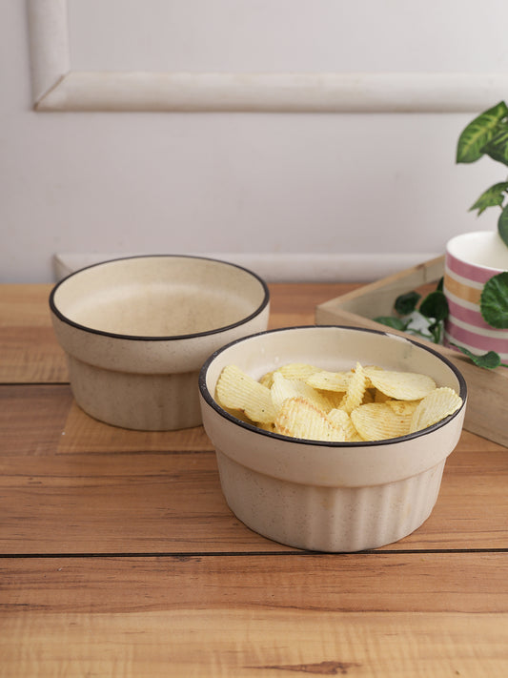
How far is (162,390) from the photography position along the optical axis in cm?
62

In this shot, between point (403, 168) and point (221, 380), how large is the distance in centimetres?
59

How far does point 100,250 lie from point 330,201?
13.3 inches

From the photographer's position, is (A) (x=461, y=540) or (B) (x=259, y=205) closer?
(A) (x=461, y=540)

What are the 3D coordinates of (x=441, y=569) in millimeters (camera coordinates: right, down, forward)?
(125, 154, 479)

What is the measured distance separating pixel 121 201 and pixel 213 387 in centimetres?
54

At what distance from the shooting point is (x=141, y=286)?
2.58ft

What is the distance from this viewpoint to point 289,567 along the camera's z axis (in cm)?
48

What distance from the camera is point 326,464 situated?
0.45m

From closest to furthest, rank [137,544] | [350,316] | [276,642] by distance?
[276,642], [137,544], [350,316]

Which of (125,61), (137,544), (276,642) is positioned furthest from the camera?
(125,61)

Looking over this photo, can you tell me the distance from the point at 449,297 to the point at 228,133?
0.43 meters

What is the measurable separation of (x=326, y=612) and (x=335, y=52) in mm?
739

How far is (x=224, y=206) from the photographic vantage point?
1019 millimetres

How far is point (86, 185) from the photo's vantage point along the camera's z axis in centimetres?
100

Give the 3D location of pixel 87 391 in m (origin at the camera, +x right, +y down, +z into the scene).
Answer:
(-0.15, 0.05, 0.65)

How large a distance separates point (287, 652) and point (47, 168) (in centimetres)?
78

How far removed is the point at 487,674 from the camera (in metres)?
0.40

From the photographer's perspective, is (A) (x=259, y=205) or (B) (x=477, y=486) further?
(A) (x=259, y=205)

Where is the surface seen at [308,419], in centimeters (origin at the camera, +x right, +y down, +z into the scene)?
(4, 5, 48)

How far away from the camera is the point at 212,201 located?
102 centimetres

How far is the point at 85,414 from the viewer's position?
2.23 ft
